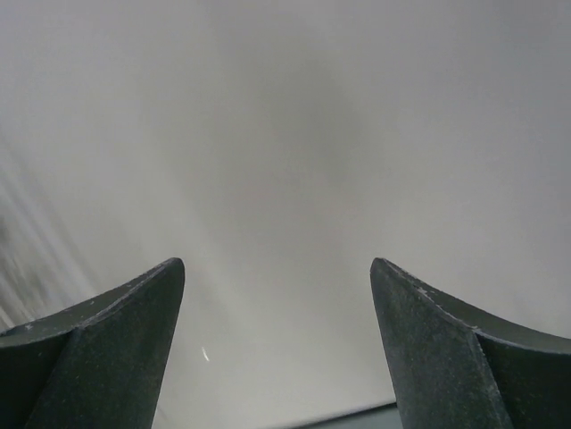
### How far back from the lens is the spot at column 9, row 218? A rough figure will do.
The depth is 18 inches.

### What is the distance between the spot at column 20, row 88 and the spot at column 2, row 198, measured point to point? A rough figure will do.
Roughly 6 inches in a straight line.

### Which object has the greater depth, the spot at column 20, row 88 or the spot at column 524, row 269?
The spot at column 20, row 88 is the farther one.

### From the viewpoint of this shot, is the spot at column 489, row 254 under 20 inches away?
Yes

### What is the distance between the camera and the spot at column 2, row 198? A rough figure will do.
About 17 inches.

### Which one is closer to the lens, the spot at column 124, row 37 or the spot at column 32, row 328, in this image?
I'd say the spot at column 32, row 328.

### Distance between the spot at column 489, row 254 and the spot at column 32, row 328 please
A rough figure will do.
Just about 12 inches.

